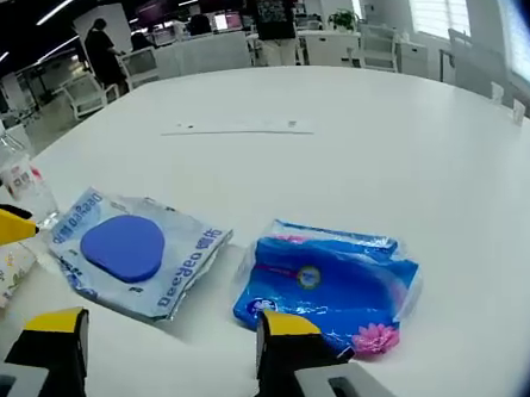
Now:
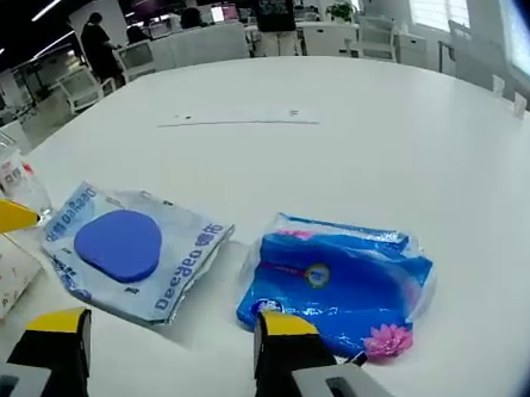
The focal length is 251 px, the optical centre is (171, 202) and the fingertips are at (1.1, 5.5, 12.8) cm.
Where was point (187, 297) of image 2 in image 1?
[187, 295]
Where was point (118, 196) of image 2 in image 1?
[123, 201]
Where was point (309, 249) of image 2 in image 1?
[302, 253]
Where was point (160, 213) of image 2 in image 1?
[163, 219]
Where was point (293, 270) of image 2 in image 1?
[286, 271]
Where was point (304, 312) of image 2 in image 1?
[297, 311]
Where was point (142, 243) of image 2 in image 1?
[145, 246]
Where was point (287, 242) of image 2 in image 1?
[282, 246]
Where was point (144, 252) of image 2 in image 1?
[148, 254]
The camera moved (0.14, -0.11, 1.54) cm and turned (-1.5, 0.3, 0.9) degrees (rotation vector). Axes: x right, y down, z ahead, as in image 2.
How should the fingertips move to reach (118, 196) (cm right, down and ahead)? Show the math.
Match in image 1: (123, 201)
Lens distortion: small
With the camera's turn undone = (123, 201) rotated by (1.5, -0.3, -0.9) degrees = (122, 195)
Disparity in x = 122 - 118 = 4 px, too small to triangulate
Depth ~ 29.8 cm
Right of the camera = (x - centre x) * depth / focal length = (118 - 171) * 29.8 / 251 = -6.3 cm
Down from the camera = (y - centre y) * depth / focal length = (196 - 202) * 29.8 / 251 = -0.7 cm
From the fingertips = (right, down, depth) - fingertips = (-6.3, -0.7, 29.8) - (1.1, 5.5, 12.8) = (-7.4, -6.2, 17.0) cm
If I closed now, would that point be between the fingertips? no
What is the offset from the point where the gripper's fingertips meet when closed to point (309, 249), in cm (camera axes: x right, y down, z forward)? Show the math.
Match in image 1: (302, 253)
Lens distortion: too large to triangulate
Depth ~ 14.6 cm
Right of the camera ~ 9.1 cm
Down from the camera ~ 3.1 cm
From the fingertips = (right, down, depth) - fingertips = (9.1, 3.1, 14.6) - (1.1, 5.5, 12.8) = (8.0, -2.4, 1.8) cm
If I closed now, would that point be between the fingertips? no
